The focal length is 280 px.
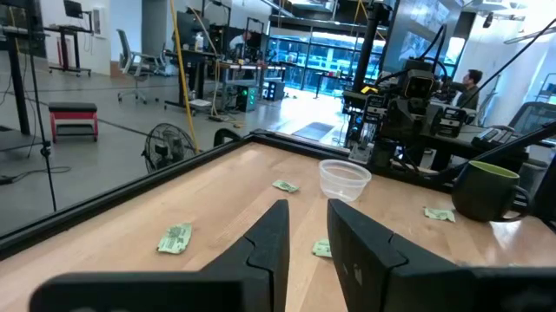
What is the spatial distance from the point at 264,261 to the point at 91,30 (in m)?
6.48

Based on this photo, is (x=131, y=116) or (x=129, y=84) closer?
(x=131, y=116)

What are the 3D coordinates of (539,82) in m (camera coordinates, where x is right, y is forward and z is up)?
(3.567, 3.827, 1.048)

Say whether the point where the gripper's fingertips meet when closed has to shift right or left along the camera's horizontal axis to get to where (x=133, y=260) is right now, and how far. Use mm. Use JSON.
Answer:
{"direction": "left", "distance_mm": 181}

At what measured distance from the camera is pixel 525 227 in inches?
22.69

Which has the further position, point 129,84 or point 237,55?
point 129,84

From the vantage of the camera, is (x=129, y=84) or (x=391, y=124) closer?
(x=391, y=124)

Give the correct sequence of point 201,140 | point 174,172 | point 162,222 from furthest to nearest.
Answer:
point 201,140, point 174,172, point 162,222

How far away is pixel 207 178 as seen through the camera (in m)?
0.56

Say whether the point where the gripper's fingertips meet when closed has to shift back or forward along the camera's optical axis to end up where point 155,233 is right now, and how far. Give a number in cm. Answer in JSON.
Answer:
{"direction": "forward", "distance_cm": 26.7}

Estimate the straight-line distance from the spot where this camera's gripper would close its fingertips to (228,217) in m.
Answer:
0.35

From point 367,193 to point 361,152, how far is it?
0.22 metres

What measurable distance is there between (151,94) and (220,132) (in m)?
4.99

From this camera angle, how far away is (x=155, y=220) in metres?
0.40

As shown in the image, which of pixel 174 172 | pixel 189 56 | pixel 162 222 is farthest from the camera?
pixel 189 56

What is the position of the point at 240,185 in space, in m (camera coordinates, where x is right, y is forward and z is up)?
(-0.079, 0.558, -0.052)

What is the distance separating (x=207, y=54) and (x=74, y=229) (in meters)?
4.61

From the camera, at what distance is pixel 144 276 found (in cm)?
3.5

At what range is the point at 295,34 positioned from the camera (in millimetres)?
5004

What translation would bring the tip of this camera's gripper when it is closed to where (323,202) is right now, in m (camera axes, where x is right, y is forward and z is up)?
(0.073, 0.430, -0.065)

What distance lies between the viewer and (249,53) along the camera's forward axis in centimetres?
493.5

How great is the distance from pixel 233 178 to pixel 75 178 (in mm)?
2253

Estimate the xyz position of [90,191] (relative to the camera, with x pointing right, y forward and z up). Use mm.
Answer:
(-1412, 2077, -241)

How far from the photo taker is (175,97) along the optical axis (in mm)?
5215

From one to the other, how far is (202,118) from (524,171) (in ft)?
13.92

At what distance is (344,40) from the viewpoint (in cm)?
480.2

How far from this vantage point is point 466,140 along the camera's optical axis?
1045mm
